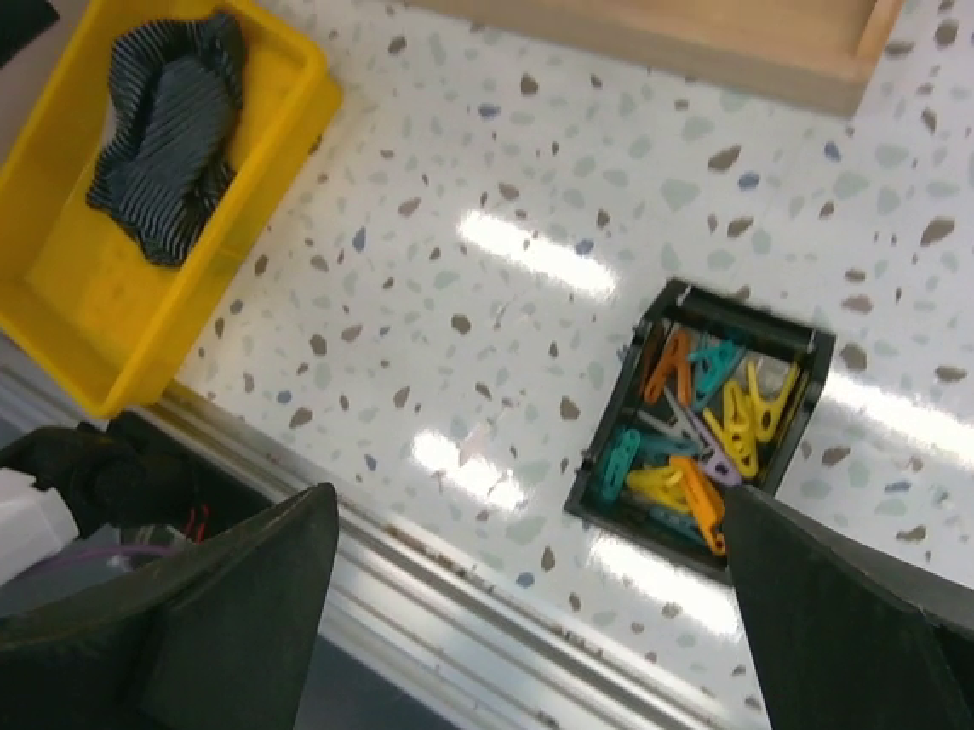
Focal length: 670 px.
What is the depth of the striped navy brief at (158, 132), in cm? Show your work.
True size ≈ 10.0 cm
Edge pixels: (116, 125), (228, 145)
Apparent size = √((228 - 116)² + (145 - 125)²) = 114 px
Depth = focal length · true size / apparent size = 670 · 10.0 / 114 = 58.8 cm
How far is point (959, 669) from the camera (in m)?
0.066
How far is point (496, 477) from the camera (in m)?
0.546
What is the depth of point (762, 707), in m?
0.486
